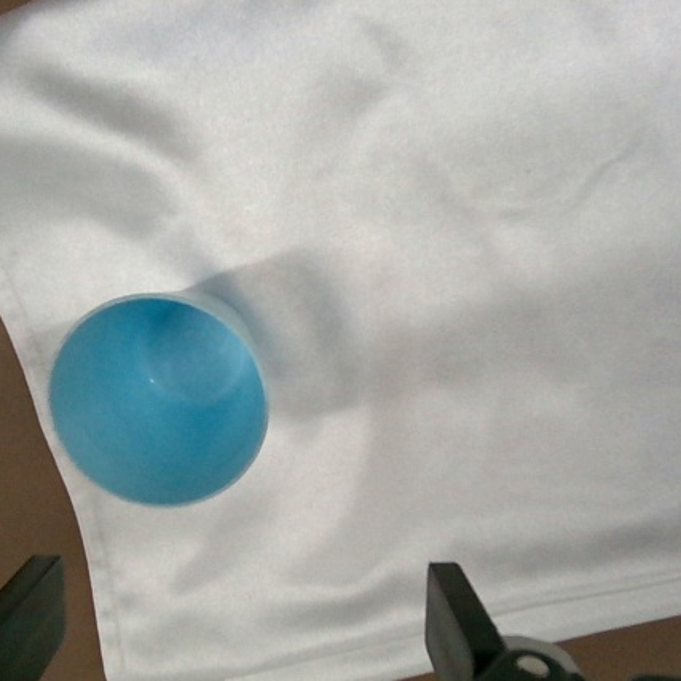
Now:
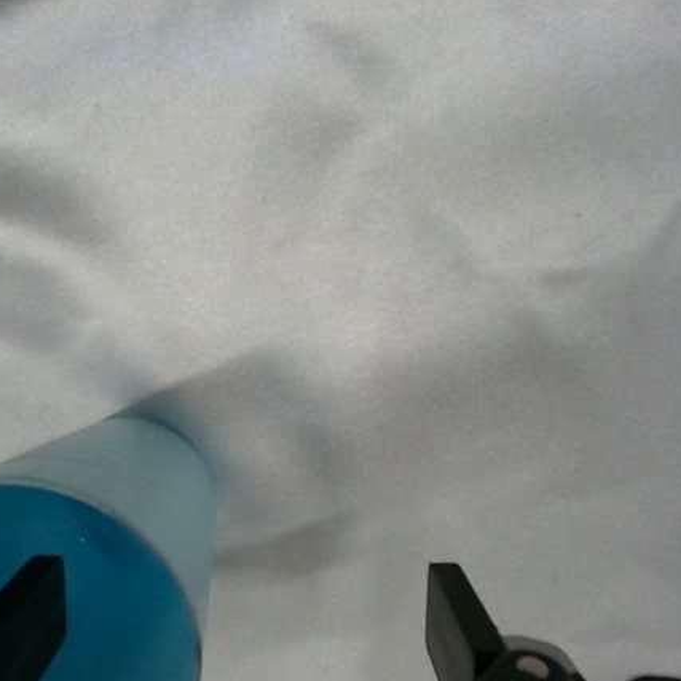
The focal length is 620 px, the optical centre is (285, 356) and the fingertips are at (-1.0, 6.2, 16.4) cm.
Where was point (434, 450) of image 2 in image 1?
[414, 332]
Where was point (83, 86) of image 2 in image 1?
[187, 43]
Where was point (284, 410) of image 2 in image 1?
[311, 294]
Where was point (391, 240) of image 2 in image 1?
[398, 177]
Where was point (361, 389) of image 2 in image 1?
[367, 283]
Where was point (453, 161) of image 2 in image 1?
[446, 125]
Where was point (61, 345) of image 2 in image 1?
[150, 234]
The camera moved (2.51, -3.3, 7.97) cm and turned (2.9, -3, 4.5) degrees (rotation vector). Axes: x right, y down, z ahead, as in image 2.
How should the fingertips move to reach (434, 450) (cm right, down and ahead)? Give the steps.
Same point in image 1: (414, 332)
Lens distortion: small
With the camera's turn undone = (414, 332) rotated by (-2.9, 3, -4.5) degrees = (447, 352)
Disparity in y = 352 - 450 = -98 px
Pixels from centre = 352 - 356 = -4 px
Depth = (focal length * move down - pixels from centre * move ahead) / disparity = (620 * (-3.3) - (-4) * 7.97) / (-98) = (-2046 - (-31.88)) / (-98) = -2014.12 / (-98) = 20.6 cm
Right of the camera = (x - centre x) * depth / focal length = (434 - 285) * 20.6 / 620 = 5.0 cm
Down from the camera = (y - centre y) * depth / focal length = (450 - 356) * 20.6 / 620 = 3.1 cm
Offset = (right, down, depth) - fingertips = (5.0, 3.1, 20.6) - (-1.0, 6.2, 16.4) = (6.0, -3.1, 4.2) cm
Between the fingers? no
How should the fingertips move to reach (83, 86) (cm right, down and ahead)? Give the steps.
Same point in image 1: (187, 43)
Lens distortion: small
With the camera's turn undone = (187, 43) rotated by (-2.9, 3, -4.5) degrees = (200, 91)
Disparity in x = 200 - 83 = 117 px
Pixels from centre = 200 - 285 = -85 px
Depth = (focal length * move right - pixels from centre * move ahead) / disparity = (620 * 2.51 - (-85) * 7.97) / 117 = (1556.2 - (-677.45)) / 117 = 2233.65 / 117 = 19.1 cm
Right of the camera = (x - centre x) * depth / focal length = (83 - 285) * 19.1 / 620 = -6.2 cm
Down from the camera = (y - centre y) * depth / focal length = (86 - 356) * 19.1 / 620 = -8.3 cm
Offset = (right, down, depth) - fingertips = (-6.2, -8.3, 19.1) - (-1.0, 6.2, 16.4) = (-5.2, -14.5, 2.7) cm
Between the fingers? no
